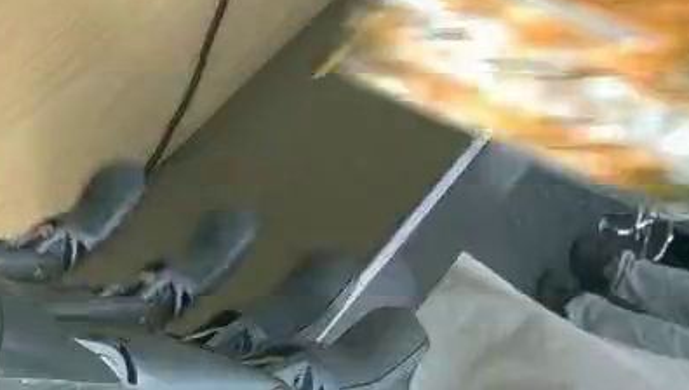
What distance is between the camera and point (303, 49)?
0.410 metres

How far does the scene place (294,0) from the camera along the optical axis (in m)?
0.447

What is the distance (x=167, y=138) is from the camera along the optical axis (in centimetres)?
40.6

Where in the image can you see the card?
[583,44]

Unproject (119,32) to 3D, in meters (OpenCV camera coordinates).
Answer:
(-0.117, -0.084, 0.374)

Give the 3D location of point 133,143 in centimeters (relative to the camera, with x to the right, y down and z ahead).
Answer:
(-11.5, -2.8, 39.6)

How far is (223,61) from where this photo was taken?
42.1 cm

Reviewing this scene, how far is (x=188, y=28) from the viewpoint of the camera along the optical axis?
402mm

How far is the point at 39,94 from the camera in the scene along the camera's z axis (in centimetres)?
35.3

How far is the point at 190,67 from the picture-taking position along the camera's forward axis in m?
0.410

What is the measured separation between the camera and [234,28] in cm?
42.1

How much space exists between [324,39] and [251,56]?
55 millimetres
